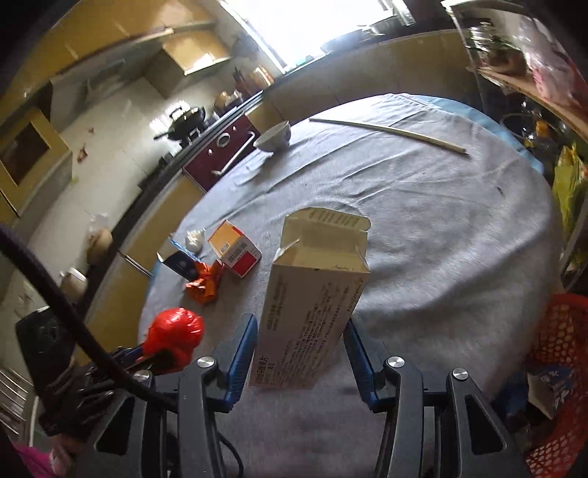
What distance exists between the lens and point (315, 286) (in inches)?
3.78

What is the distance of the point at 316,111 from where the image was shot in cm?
131.8

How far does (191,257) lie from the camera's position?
338mm

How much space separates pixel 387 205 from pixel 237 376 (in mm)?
232

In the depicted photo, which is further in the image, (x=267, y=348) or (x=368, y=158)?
(x=368, y=158)

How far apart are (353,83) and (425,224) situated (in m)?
1.411

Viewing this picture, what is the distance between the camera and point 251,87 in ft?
5.230

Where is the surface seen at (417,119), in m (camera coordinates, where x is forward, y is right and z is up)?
(0.312, 0.219, 0.256)

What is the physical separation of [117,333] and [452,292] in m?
0.834

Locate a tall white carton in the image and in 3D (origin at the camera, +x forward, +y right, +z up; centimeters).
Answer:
(312, 309), at (10.2, 0.7, -2.3)

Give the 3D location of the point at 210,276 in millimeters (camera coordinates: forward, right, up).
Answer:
(331, -134, -27)

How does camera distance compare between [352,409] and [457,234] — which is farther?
[457,234]

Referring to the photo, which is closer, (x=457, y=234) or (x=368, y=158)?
(x=457, y=234)

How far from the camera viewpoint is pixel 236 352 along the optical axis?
87 millimetres

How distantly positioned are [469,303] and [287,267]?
13.8 cm

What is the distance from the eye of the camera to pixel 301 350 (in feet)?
0.375

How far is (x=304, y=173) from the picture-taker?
0.402 m

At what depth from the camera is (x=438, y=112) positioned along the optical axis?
0.935 ft
